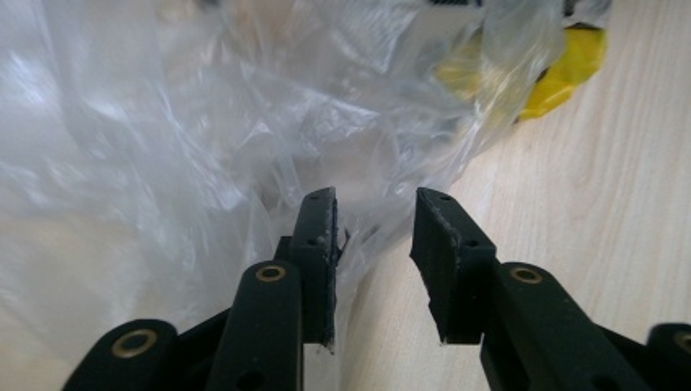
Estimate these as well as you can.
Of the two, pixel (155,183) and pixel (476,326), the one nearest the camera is pixel (476,326).
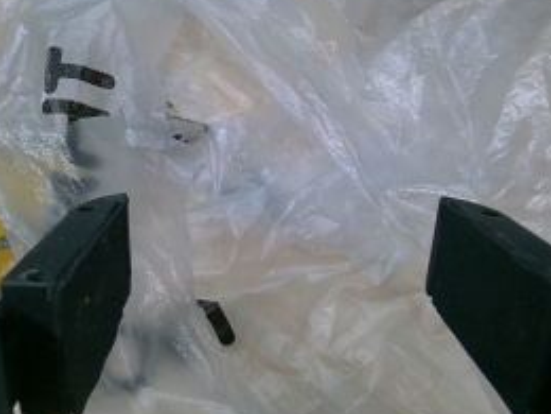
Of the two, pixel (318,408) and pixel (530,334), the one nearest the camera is pixel (530,334).
